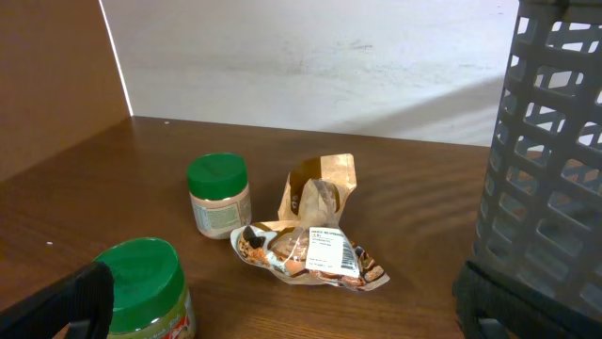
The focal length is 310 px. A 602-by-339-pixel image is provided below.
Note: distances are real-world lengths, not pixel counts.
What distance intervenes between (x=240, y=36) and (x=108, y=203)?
14.67 inches

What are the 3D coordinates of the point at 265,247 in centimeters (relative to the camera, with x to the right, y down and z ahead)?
(-3.3, 7.0, 28.0)

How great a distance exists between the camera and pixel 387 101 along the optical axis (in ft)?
1.910

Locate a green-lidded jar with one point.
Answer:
(141, 288)

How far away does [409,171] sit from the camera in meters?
0.502

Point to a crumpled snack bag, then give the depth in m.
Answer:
(306, 250), 0.274 m

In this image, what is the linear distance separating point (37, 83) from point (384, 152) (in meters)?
0.612

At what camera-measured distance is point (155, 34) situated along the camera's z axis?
61.3cm

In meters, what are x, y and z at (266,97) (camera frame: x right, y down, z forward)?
(-0.072, -0.150, 0.632)

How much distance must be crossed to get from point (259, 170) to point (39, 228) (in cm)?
29.8

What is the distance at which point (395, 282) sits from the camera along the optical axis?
1.018 feet

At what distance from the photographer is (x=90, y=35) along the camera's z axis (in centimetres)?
59.7

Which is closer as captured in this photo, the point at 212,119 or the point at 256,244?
the point at 256,244

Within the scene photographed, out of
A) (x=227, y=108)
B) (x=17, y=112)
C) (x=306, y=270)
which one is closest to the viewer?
(x=306, y=270)

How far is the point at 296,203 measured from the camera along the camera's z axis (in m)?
0.350

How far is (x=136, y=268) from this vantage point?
21.8 centimetres

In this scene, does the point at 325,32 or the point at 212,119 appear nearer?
the point at 325,32

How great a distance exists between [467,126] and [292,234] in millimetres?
452

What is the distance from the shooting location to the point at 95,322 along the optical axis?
3.33 inches
